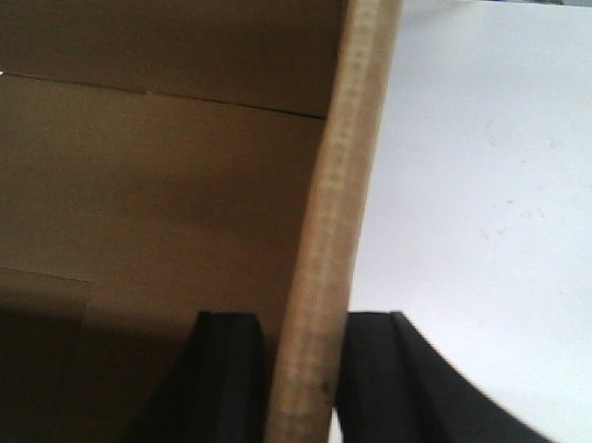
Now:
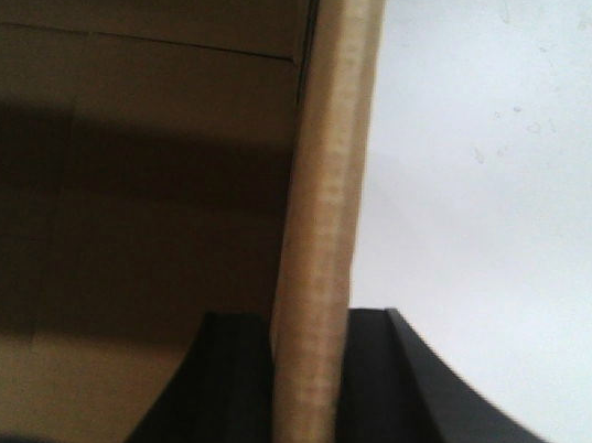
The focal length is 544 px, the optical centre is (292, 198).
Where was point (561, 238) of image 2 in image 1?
[562, 297]
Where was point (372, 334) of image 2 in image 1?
on the gripper
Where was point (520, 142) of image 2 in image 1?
[516, 225]
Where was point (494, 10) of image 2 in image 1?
[482, 137]
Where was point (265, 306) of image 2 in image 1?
hidden
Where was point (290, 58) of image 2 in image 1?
hidden
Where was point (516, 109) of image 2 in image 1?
[509, 202]
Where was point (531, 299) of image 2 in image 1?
[544, 346]
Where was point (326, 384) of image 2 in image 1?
moved
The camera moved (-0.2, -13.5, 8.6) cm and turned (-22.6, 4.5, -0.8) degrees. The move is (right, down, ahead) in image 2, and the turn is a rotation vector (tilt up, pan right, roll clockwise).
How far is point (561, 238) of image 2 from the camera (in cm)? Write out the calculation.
In image 1: (562, 297)
Lens distortion: small
Without the rotation = (562, 297) rotated by (22.6, -4.5, 0.8) degrees = (512, 83)
Parallax in y = 83 - 238 = -155 px
Pixels from centre = 83 - 198 = -115 px
Depth = (focal length * move down - pixels from centre * move ahead) / parallax = (544 * (-13.5) - (-115) * 8.6) / (-155) = (-7344 - (-989)) / (-155) = -6355 / (-155) = 41.0 cm
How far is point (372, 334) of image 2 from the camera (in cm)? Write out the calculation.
In image 1: it moves with the camera, so can't triangulate
Estimated depth ~ 9.7 cm
